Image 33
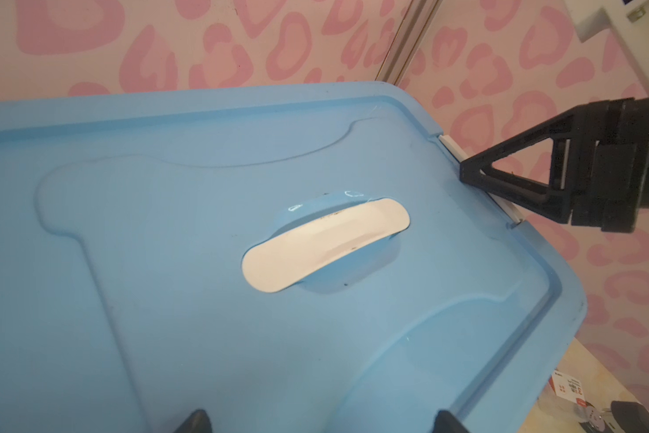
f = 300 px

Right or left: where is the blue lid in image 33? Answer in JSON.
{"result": "left"}
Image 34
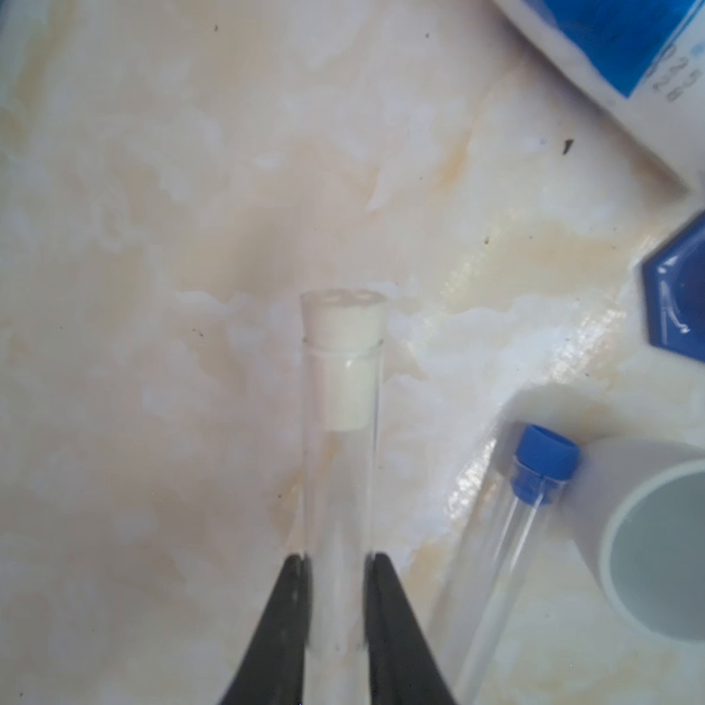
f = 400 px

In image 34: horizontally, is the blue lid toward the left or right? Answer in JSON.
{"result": "right"}
